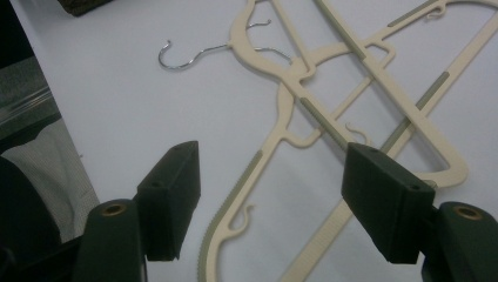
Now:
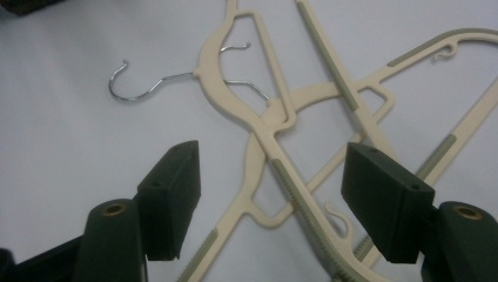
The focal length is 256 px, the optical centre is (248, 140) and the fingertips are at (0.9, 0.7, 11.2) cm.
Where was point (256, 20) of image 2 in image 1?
[273, 2]
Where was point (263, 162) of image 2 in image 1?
[293, 101]
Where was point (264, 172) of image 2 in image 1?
[294, 108]
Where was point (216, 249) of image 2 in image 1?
[262, 165]
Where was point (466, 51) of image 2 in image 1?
[454, 10]
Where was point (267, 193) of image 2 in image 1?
[298, 123]
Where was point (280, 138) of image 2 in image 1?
[304, 84]
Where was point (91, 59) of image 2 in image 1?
[139, 41]
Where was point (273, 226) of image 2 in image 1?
[305, 145]
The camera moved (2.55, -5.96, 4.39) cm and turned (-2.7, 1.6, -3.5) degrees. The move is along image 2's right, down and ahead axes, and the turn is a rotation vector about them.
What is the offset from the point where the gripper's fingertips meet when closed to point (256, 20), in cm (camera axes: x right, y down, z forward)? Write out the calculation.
Same point in image 1: (273, 2)
Lens distortion: small
Corrected for the turn = (273, 2) rotated by (2.7, -1.6, 3.5) degrees = (275, -12)
Shift in y = -12 - 20 = -32 px
Pixels from centre = -12 - 140 = -152 px
Depth = (focal length * move down - pixels from centre * move ahead) / shift = (256 * (-5.96) - (-152) * 4.39) / (-32) = (-1525.76 - (-667.28)) / (-32) = -858.48 / (-32) = 26.8 cm
Right of the camera ≈ 0.9 cm
Down from the camera ≈ -12.7 cm
Offset = (right, down, depth) - fingertips = (0.9, -12.7, 26.8) - (0.9, 0.7, 11.2) = (0.0, -13.4, 15.6) cm
Between the fingers? no
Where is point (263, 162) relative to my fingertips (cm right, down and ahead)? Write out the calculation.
Same point in image 1: (293, 101)
Lens distortion: small
Corrected for the turn = (293, 101) rotated by (2.7, -1.6, 3.5) degrees = (289, 91)
Shift in y = 91 - 162 = -71 px
Pixels from centre = 91 - 140 = -49 px
Depth = (focal length * move down - pixels from centre * move ahead) / shift = (256 * (-5.96) - (-49) * 4.39) / (-71) = (-1525.76 - (-215.11)) / (-71) = -1310.65 / (-71) = 18.5 cm
Right of the camera = (x - centre x) * depth / focal length = (263 - 248) * 18.5 / 256 = 1.1 cm
Down from the camera = (y - centre y) * depth / focal length = (162 - 140) * 18.5 / 256 = 1.6 cm
Offset = (right, down, depth) - fingertips = (1.1, 1.6, 18.5) - (0.9, 0.7, 11.2) = (0.2, 0.9, 7.3) cm
Between the fingers? no
